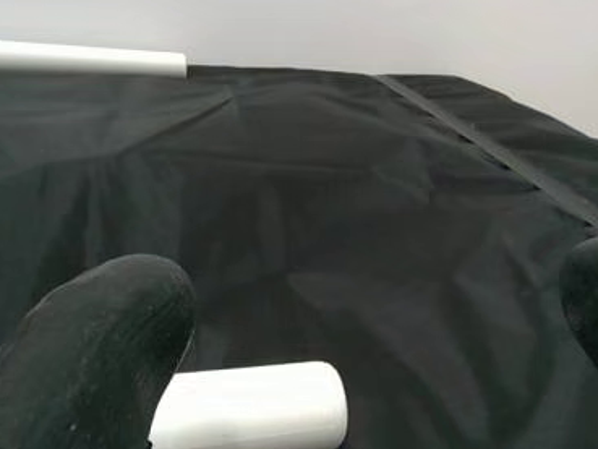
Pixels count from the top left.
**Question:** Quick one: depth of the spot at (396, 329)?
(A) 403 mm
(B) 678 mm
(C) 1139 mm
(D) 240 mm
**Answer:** D

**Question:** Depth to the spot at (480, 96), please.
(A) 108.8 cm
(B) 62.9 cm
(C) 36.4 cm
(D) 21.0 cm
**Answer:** B

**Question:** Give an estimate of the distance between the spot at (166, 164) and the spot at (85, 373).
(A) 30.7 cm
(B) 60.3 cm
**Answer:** A

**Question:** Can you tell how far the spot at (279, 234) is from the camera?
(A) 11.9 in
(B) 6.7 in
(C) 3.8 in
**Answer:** A

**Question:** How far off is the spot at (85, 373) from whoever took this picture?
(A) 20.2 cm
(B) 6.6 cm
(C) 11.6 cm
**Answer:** B

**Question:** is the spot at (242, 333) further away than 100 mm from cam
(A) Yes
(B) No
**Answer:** A

